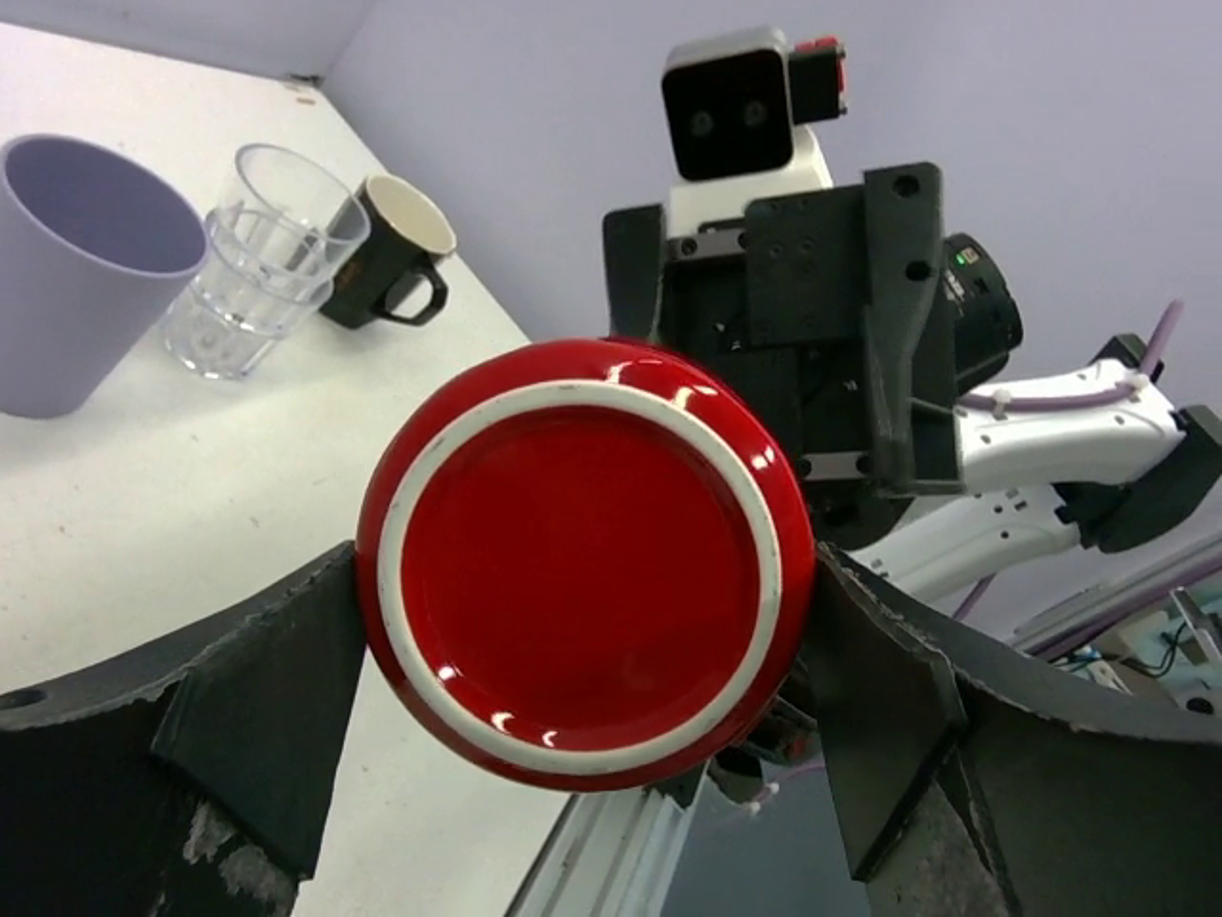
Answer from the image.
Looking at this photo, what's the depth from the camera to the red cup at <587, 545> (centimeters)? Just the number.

12.8

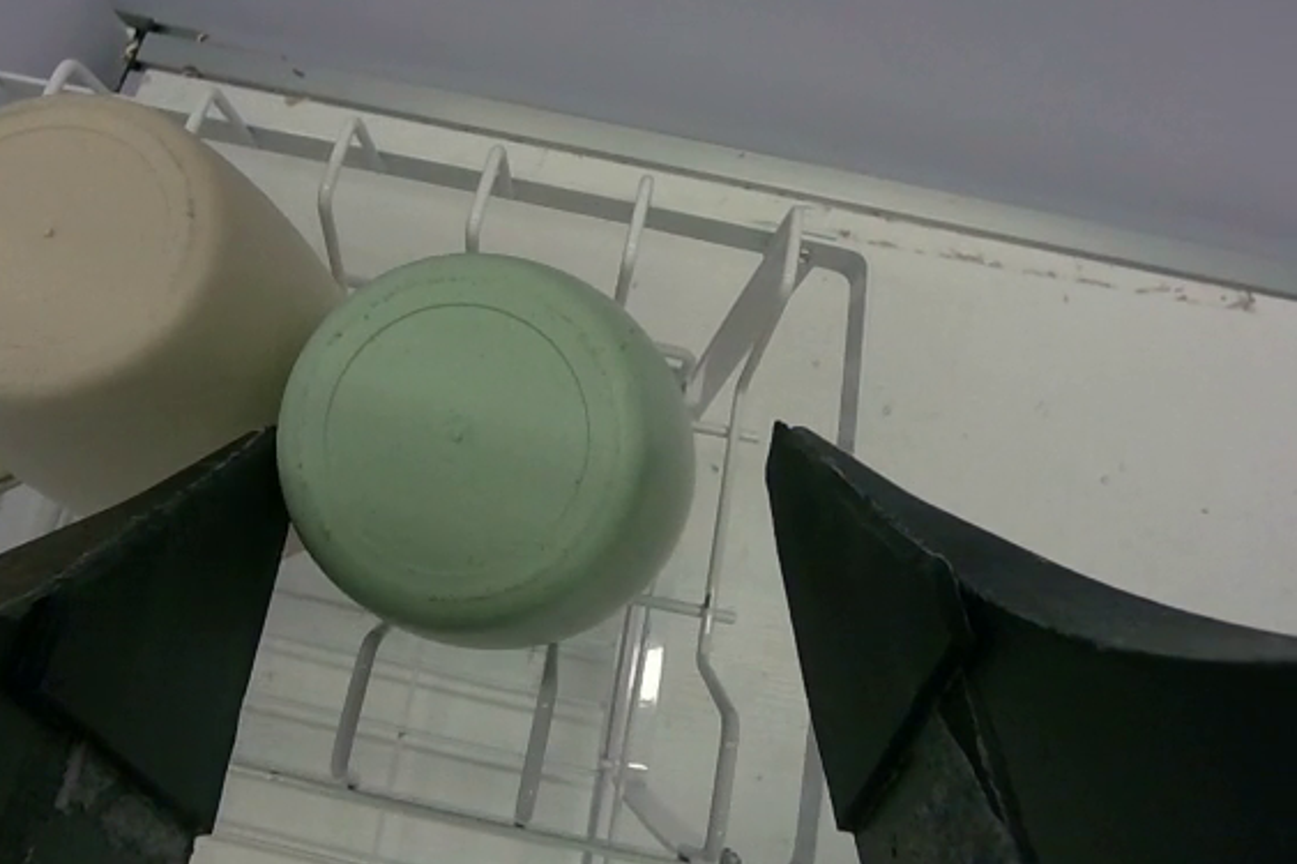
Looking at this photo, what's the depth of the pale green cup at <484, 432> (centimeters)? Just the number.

12.4

